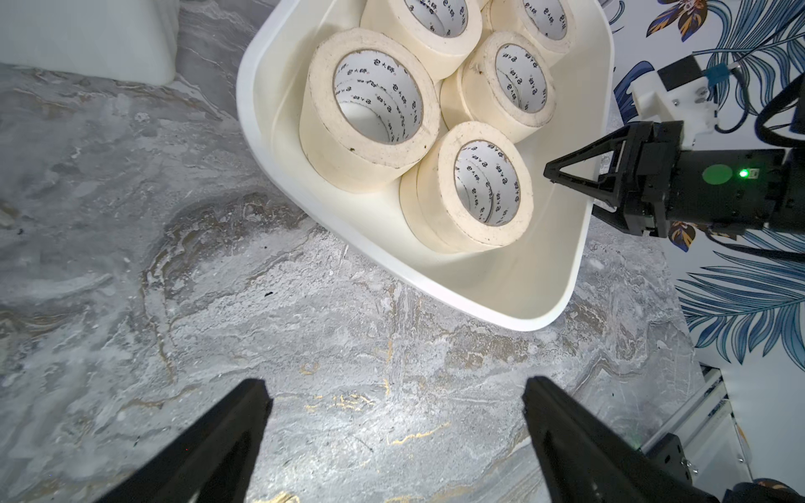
<question>How wide do my fingers need to spread to hold the tape roll seen at (x=370, y=102)?
1. 3.3 centimeters
2. 11.0 centimeters
3. 1.8 centimeters
4. 6.0 centimeters</question>
<answer>2</answer>
<question>For this image, determine the depth of the tape roll seen at (x=370, y=102).
1. 14.0 centimeters
2. 26.8 centimeters</question>
<answer>2</answer>
